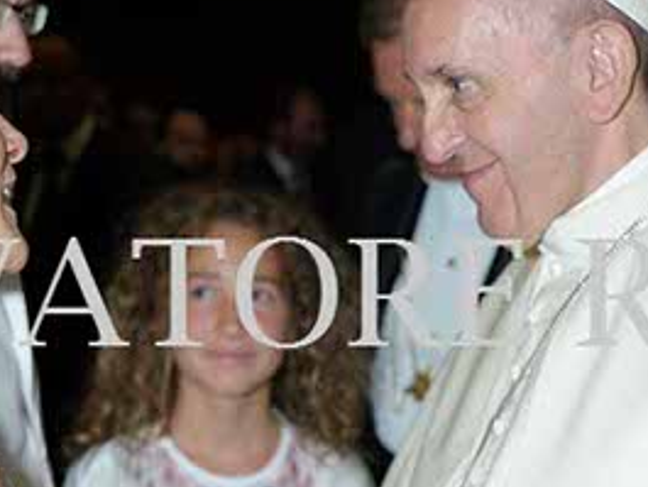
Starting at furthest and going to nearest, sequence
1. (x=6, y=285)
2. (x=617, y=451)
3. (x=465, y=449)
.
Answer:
(x=6, y=285), (x=465, y=449), (x=617, y=451)

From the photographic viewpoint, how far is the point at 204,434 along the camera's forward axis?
9.37 feet

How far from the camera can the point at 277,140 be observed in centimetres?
1093

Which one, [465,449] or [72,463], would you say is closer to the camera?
[465,449]

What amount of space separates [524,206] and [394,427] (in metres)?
1.75

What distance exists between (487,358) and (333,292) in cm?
89

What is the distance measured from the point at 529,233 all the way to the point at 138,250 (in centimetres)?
121

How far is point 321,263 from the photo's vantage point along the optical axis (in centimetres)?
310

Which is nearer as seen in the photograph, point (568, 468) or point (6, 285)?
point (568, 468)

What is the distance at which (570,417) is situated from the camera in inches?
72.5

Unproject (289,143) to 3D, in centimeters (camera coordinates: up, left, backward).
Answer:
(65, 23, -980)

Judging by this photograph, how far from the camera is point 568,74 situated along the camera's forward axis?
6.27 ft

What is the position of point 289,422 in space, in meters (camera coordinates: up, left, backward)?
(-0.36, 0.07, -2.98)

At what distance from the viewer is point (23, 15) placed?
8.83 ft

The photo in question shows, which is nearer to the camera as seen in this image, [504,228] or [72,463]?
[504,228]

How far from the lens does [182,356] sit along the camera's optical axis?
2.86 metres

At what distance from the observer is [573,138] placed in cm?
193

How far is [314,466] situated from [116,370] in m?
0.44

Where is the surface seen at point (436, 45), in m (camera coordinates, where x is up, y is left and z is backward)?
(0.25, -0.14, -1.92)

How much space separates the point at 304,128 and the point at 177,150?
1354 millimetres

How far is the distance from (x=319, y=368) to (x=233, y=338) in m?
0.28

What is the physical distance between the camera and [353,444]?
3.03m

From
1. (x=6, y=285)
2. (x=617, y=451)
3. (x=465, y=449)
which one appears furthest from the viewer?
(x=6, y=285)
